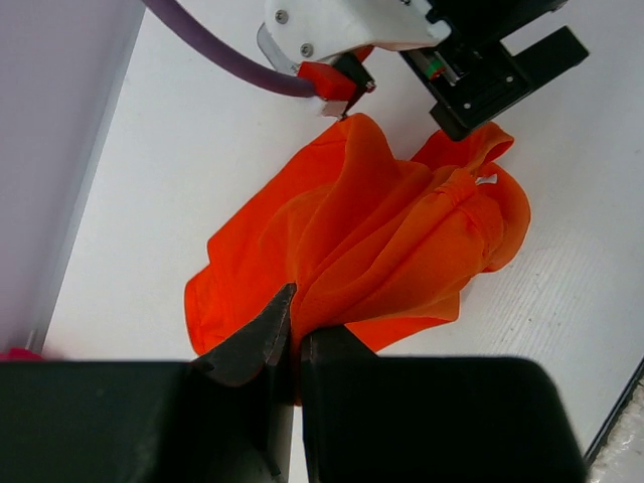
In the real scene, the spot at <54, 283> and the spot at <243, 324> are separated by 0.328 m, point to point.
Along the camera's viewing axis, the spot at <255, 21> is 0.479 m out.
A string stretched from the spot at <195, 173> to the spot at <364, 433> would measure 0.523 m.
The scene depth at the spot at <364, 433> is 0.030 m.
Measured from the camera, the spot at <243, 324> is 0.485 m away.
distance from the spot at <121, 310> to the spot at <255, 21> is roughly 0.428 m
The range from the camera to the spot at <121, 310> is 0.560 m.
The estimated depth of the spot at <195, 173> from the camera is 0.514 m.
